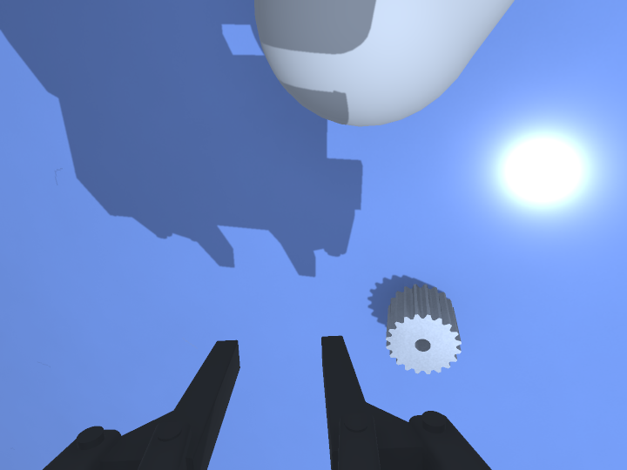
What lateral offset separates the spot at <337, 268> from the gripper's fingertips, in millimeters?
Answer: Right 21 millimeters.
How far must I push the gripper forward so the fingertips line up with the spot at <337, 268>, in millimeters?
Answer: ~41 millimeters.
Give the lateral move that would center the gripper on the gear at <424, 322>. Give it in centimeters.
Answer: Right 4.9 centimeters.
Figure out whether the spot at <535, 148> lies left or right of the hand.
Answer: Right.
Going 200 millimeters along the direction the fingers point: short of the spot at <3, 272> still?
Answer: No.
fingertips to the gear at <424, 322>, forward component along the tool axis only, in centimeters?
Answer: ~1.3 centimeters.
